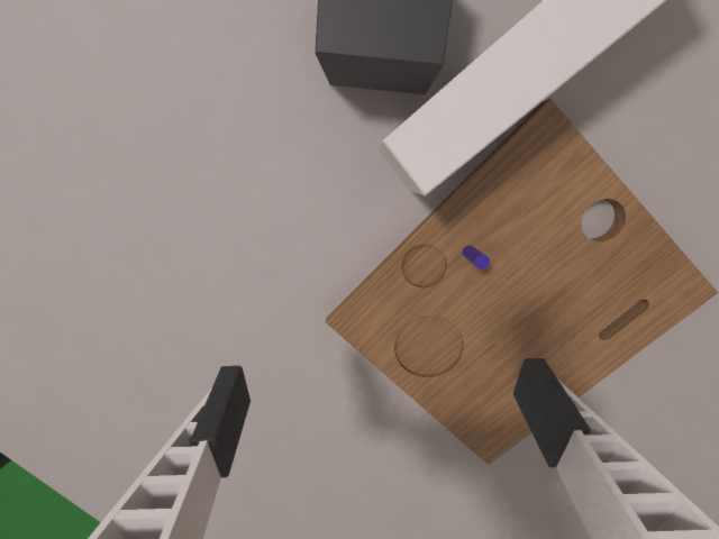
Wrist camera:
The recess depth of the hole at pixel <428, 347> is 0.004 m.
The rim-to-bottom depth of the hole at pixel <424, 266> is 0.004 m.
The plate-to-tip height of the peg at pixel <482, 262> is 0.026 m.
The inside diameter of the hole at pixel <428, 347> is 0.045 m.
